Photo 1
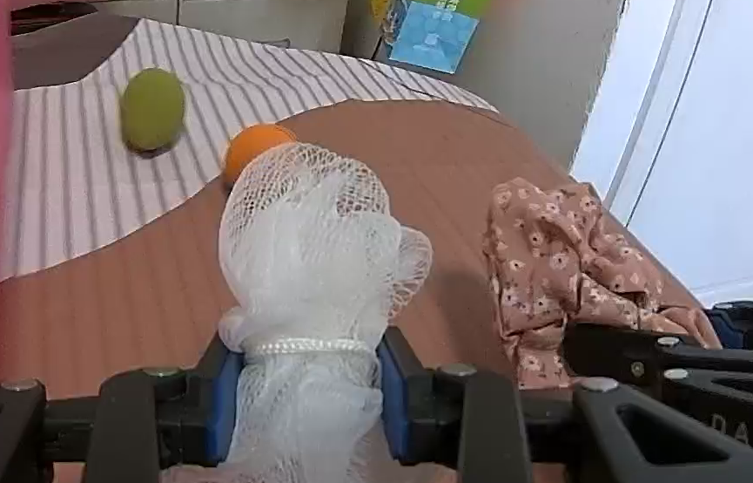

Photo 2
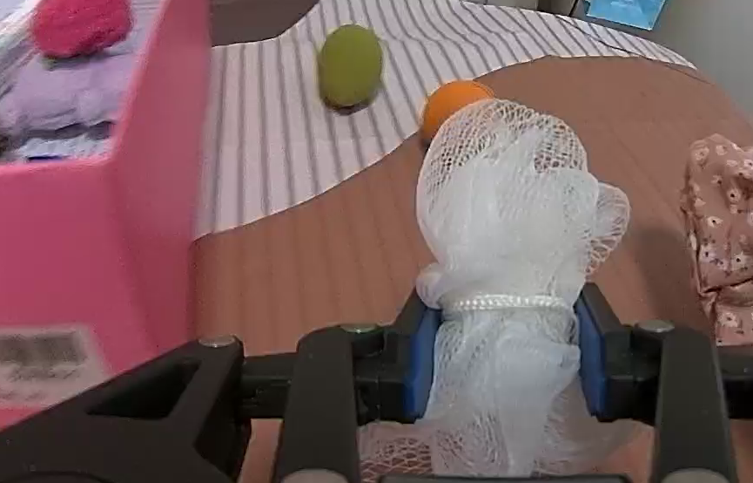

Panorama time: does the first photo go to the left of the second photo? no
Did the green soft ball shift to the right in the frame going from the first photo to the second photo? yes
